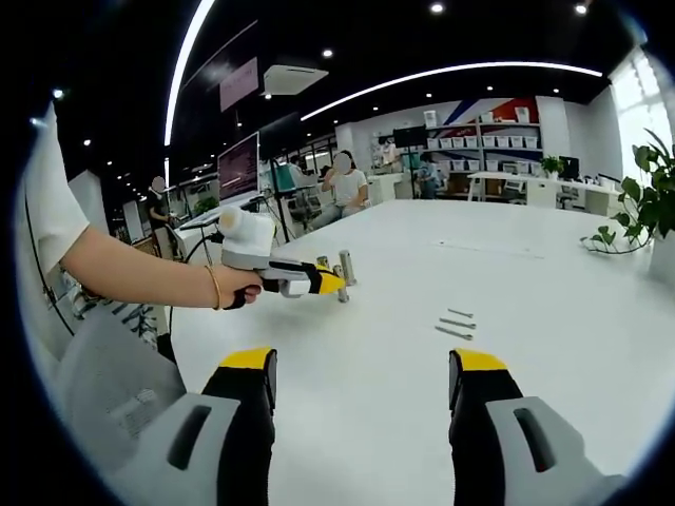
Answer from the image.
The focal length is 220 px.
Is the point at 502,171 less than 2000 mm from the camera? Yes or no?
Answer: No
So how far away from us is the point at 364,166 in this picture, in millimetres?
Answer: 6121 mm
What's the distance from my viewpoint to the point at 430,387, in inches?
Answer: 7.3 in
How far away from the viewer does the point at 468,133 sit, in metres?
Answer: 4.199 m
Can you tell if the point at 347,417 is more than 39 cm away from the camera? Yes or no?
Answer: No
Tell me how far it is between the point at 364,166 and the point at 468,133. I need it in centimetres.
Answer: 311.9 cm
